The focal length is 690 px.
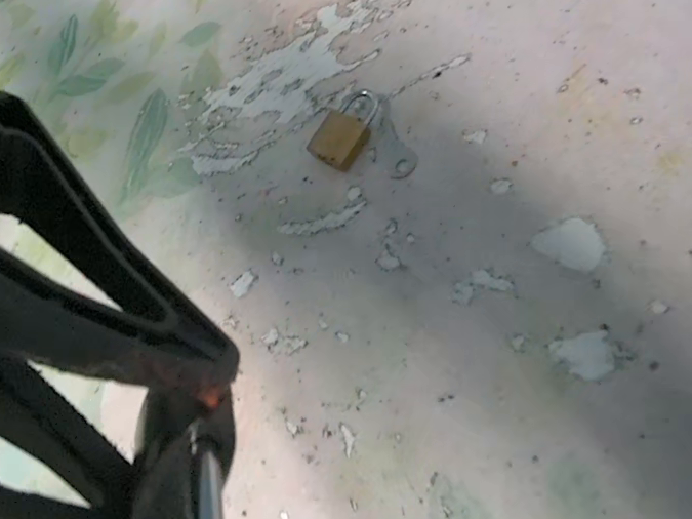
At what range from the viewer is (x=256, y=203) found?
31.2 centimetres

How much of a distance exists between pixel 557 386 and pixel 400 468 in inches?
2.18

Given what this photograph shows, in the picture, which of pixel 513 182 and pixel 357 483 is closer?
pixel 357 483

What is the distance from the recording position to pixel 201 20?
380 millimetres

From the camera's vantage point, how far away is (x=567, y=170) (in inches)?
10.39

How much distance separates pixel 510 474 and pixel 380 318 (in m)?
0.064

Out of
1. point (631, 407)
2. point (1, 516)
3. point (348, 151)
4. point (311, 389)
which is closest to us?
point (1, 516)

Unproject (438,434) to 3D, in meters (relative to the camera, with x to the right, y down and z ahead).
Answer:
(0.027, 0.053, 0.246)

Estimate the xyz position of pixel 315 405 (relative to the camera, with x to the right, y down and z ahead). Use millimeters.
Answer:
(-14, 50, 265)

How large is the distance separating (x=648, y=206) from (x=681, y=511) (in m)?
0.086

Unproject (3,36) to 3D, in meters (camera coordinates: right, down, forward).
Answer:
(-0.256, -0.155, 0.469)

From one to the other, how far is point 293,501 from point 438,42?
0.608 feet

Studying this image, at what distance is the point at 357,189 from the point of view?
0.294m

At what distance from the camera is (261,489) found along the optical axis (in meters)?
0.260

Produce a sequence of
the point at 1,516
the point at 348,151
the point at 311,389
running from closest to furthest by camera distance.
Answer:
the point at 1,516, the point at 311,389, the point at 348,151

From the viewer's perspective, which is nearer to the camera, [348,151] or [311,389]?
[311,389]

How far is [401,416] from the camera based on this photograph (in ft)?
0.825

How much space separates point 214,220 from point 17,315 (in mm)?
217

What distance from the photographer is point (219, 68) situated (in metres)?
0.357

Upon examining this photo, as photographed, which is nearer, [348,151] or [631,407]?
[631,407]

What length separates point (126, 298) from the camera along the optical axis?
126 millimetres

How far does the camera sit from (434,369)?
254mm

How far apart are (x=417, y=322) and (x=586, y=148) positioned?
0.271 ft
